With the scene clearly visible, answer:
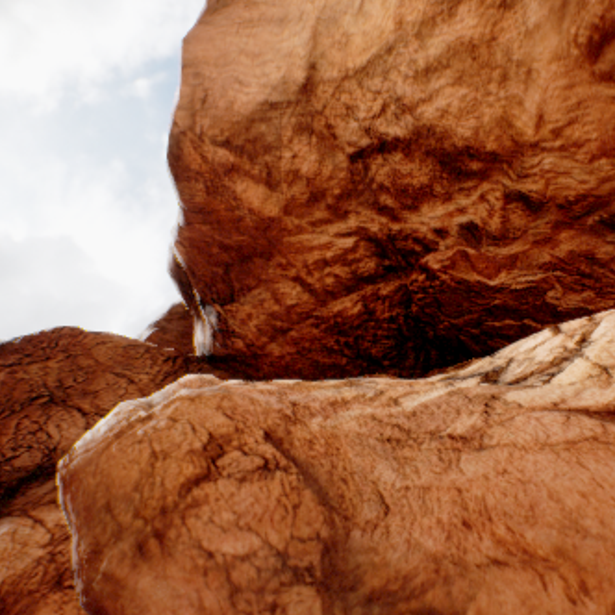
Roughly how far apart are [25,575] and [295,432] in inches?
463

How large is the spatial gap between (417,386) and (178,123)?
1351 centimetres

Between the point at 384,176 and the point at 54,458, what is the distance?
13920mm

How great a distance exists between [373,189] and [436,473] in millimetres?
13475

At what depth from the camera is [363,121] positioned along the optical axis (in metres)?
16.4

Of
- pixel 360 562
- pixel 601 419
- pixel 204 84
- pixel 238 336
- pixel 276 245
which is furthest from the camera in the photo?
pixel 238 336

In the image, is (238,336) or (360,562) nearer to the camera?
(360,562)

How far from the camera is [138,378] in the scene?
960 inches

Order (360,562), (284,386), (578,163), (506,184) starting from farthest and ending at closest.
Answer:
(506,184) → (578,163) → (284,386) → (360,562)

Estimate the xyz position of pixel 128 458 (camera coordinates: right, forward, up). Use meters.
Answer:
(-1.61, 5.91, -1.43)

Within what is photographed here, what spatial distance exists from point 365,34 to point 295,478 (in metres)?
13.6

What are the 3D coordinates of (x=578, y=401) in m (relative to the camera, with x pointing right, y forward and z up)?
(2.91, 5.90, -1.00)

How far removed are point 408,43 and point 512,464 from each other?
42.9ft

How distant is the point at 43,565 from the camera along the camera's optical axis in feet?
48.7

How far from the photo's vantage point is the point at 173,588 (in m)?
4.74

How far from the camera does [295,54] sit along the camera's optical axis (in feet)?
54.9

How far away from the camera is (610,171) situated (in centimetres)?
1455

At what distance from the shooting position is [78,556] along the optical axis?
18.5ft

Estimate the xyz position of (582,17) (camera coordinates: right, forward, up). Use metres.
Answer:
(6.87, 14.10, 7.23)

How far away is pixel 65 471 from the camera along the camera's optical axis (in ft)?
20.6

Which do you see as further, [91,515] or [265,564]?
[91,515]

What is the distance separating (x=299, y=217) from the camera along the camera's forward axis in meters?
18.7

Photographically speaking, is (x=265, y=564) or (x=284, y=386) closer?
(x=265, y=564)
